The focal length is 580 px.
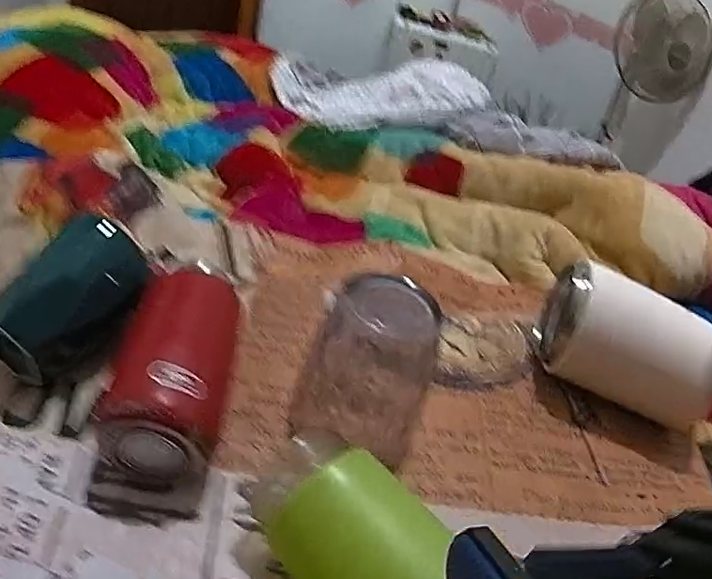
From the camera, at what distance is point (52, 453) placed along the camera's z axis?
251 millimetres

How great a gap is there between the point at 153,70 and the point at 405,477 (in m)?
0.807

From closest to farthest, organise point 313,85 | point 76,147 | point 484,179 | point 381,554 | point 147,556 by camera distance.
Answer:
point 381,554
point 147,556
point 76,147
point 484,179
point 313,85

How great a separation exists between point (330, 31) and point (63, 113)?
159.2cm

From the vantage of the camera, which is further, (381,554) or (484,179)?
(484,179)

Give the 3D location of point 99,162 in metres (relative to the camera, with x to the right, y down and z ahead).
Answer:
(-0.249, -0.134, 0.530)

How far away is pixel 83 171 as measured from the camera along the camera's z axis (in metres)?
0.525

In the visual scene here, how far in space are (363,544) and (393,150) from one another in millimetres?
699

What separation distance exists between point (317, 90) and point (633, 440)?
32.85 inches

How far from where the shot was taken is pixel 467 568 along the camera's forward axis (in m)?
0.106

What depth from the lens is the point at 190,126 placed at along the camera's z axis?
0.824 meters

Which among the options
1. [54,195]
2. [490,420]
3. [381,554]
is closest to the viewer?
[381,554]

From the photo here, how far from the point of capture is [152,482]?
0.817 ft

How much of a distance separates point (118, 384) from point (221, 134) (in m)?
0.630

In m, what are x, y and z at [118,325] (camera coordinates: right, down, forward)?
(-0.129, 0.018, 0.296)

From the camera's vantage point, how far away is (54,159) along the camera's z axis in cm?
54.3

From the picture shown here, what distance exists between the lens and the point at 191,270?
304 millimetres

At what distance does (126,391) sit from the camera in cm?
22.9

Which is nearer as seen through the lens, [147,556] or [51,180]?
[147,556]

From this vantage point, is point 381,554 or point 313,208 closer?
point 381,554

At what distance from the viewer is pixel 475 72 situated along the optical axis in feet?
5.850

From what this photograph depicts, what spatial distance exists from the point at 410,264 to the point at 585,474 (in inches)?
11.94

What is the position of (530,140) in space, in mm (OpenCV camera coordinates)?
(280, -233, 859)
